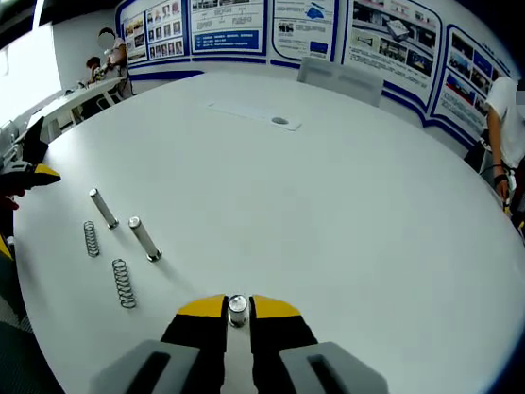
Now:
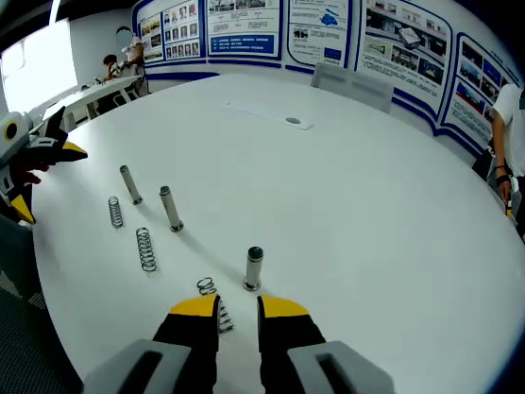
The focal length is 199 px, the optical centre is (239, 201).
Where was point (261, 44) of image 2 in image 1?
[245, 40]
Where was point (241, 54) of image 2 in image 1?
[225, 50]
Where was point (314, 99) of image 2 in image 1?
[302, 95]
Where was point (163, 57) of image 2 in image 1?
[147, 57]
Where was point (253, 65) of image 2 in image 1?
[238, 62]
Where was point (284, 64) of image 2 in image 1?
[269, 59]
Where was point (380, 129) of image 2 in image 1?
[371, 126]
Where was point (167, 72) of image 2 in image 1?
[151, 72]
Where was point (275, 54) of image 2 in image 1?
[260, 49]
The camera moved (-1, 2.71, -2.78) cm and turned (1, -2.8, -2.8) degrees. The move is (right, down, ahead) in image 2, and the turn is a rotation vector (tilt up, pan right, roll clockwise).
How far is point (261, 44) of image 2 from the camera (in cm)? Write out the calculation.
Match in image 1: (245, 40)
Lens distortion: too large to triangulate
Depth ≈ 183.2 cm
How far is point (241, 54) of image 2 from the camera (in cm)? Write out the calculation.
Match in image 1: (225, 50)
Lens distortion: too large to triangulate
Depth ≈ 206.3 cm
